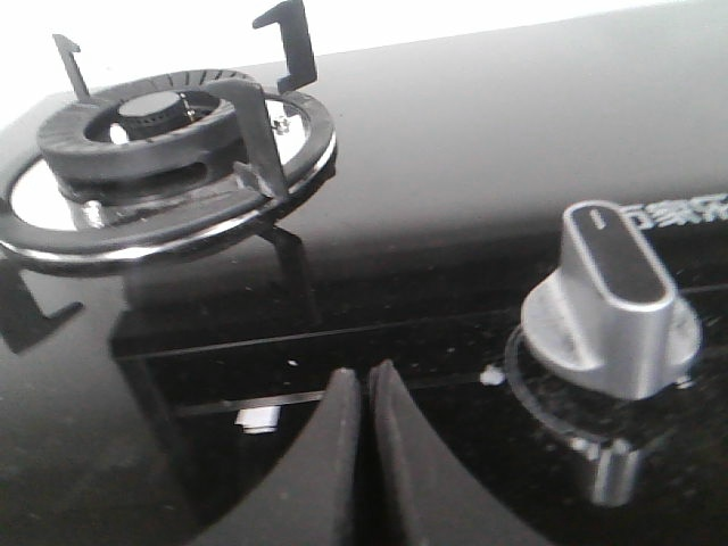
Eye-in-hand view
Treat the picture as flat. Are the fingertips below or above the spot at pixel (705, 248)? Below.
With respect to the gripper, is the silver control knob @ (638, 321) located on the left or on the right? Right.
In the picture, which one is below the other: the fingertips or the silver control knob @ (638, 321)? The fingertips.
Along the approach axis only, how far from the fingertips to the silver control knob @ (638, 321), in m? 0.010 m.
